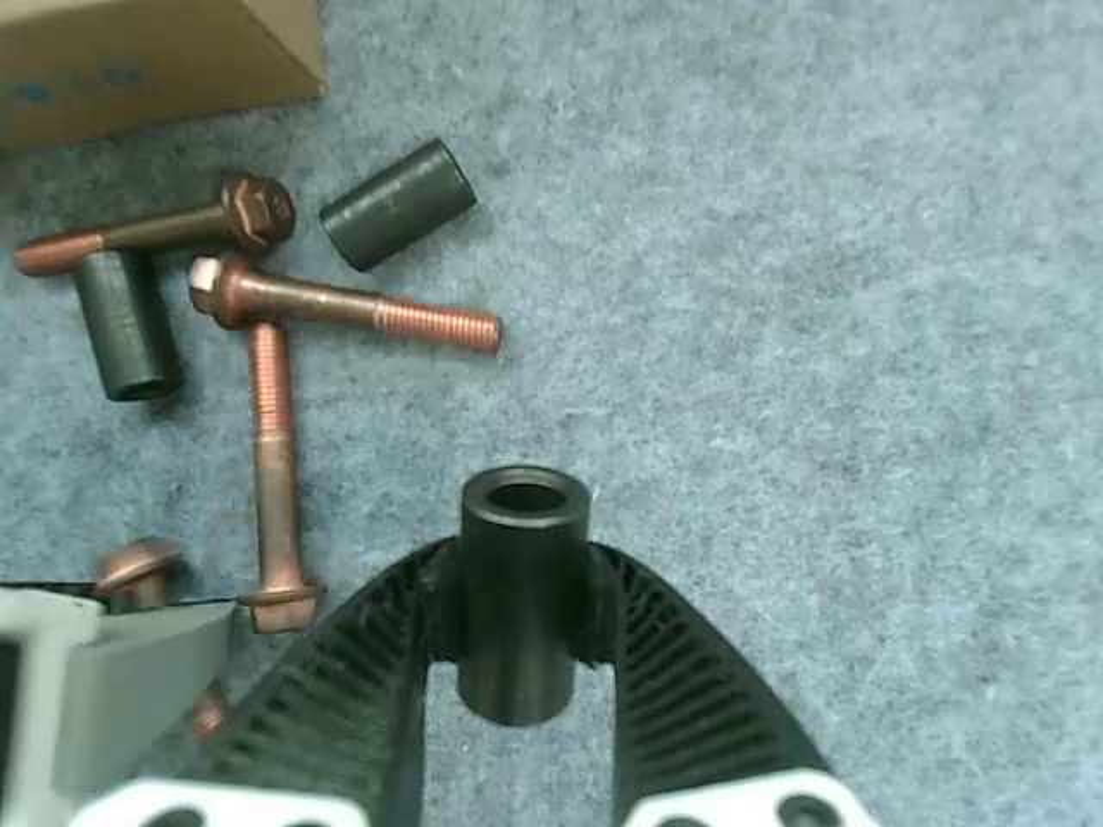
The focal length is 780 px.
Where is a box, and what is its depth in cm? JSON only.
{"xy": [90, 68], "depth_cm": 17.5}
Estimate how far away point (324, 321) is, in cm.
19.3
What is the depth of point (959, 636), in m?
0.177
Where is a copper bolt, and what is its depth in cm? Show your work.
Position in the image: (235, 293)
Edges: (192, 283), (495, 350)
Apparent span = √((495 − 192)² + (350 − 283)²) = 310 px
Actual span ≈ 7.4 cm
Depth = focal length × actual span ÷ apparent span = 780 × 7.4 ÷ 310 = 18.6 cm
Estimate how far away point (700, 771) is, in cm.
7.9
